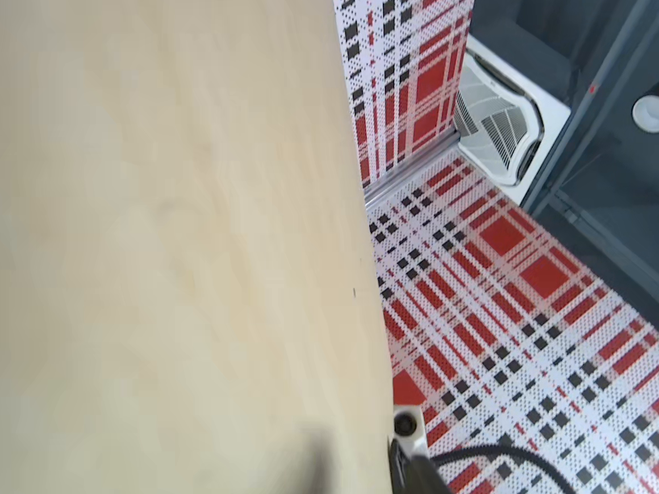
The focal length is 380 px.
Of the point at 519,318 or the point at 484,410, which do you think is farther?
the point at 519,318

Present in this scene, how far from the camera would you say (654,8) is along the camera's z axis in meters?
1.708

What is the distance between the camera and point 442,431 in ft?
2.263

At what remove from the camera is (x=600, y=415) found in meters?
0.662

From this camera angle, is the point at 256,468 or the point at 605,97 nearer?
the point at 256,468

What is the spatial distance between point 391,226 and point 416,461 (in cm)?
81.1

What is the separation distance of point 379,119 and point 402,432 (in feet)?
1.853

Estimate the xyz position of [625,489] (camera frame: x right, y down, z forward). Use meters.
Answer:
(0.481, 0.370, 0.613)

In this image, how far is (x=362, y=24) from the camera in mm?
568

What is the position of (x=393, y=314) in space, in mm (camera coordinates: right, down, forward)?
(134, 133, 795)

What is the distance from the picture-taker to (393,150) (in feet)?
2.831

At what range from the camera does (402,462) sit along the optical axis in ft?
1.035

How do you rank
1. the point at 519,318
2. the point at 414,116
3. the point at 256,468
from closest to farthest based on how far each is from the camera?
1. the point at 256,468
2. the point at 519,318
3. the point at 414,116

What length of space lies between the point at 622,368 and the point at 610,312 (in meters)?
0.099

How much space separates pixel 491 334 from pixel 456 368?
94 mm

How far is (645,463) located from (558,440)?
0.130 metres

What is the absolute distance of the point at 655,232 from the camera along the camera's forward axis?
2.554 metres

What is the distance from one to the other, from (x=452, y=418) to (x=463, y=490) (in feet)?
0.355

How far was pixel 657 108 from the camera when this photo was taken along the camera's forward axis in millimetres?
1554

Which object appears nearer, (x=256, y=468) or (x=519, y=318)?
(x=256, y=468)

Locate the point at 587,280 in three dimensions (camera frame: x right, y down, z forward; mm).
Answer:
(511, 64, 761)

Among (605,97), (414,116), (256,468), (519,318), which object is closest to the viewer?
(256,468)

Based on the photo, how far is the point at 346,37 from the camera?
56.8cm
